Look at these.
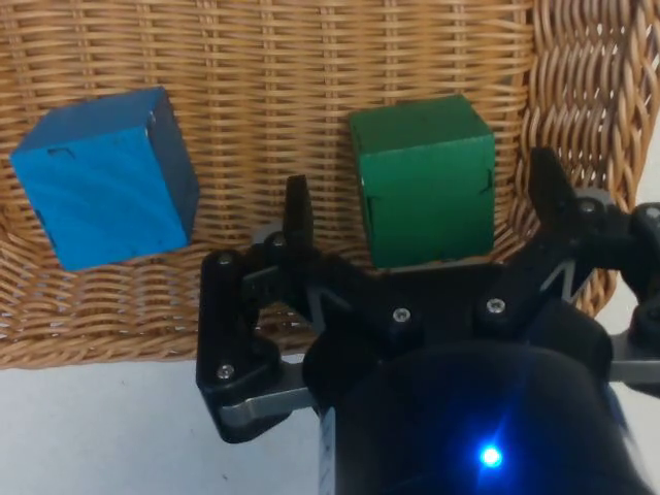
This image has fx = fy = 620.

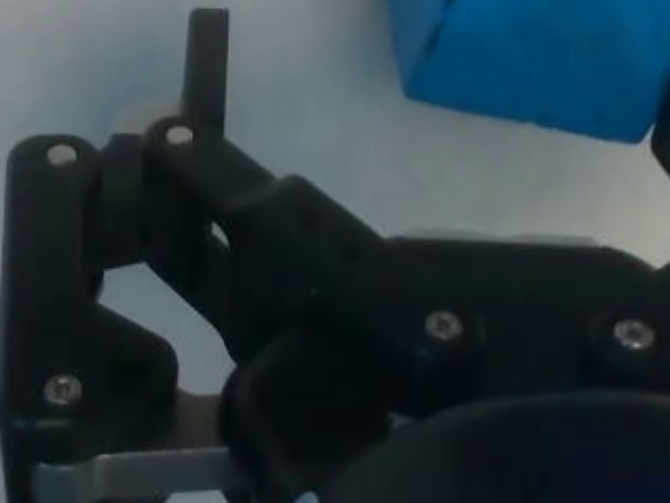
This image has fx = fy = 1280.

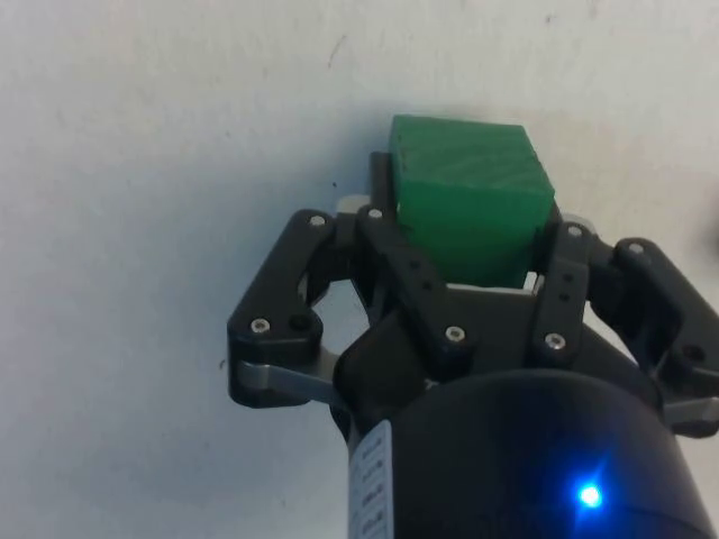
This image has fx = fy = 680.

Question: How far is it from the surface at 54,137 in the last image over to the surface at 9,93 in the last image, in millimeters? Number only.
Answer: 23

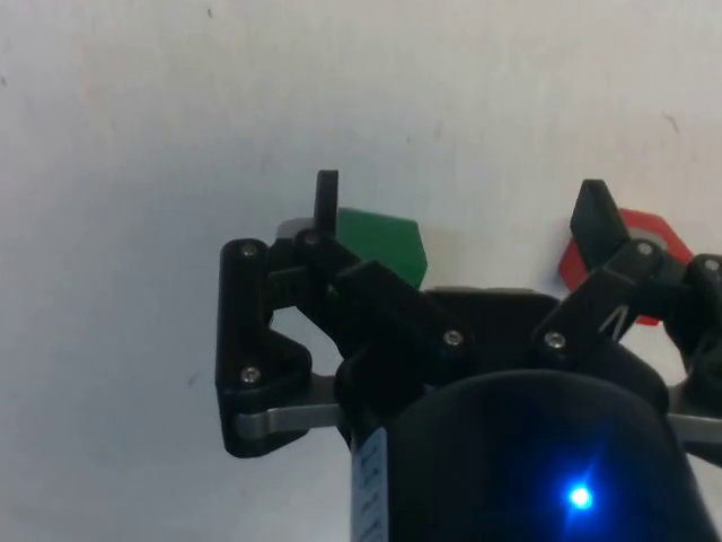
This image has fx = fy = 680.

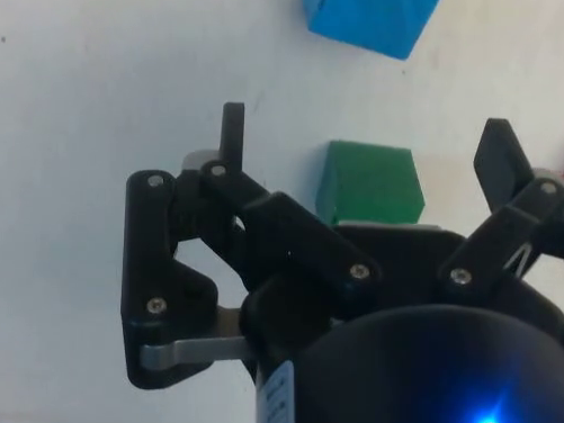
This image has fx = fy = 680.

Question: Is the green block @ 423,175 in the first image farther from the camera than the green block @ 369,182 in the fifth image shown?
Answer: No

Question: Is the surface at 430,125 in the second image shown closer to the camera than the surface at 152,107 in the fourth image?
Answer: Yes

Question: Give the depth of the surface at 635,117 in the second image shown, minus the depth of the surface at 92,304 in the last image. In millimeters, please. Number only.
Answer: -256

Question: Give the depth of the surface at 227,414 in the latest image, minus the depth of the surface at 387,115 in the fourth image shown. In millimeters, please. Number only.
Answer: 236

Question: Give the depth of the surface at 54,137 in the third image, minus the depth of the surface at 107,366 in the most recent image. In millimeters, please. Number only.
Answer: -264

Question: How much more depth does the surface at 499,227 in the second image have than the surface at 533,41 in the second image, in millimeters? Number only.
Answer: 95

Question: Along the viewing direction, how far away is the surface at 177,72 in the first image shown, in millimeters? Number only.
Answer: 262

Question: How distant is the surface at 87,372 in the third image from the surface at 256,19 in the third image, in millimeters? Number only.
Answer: 215

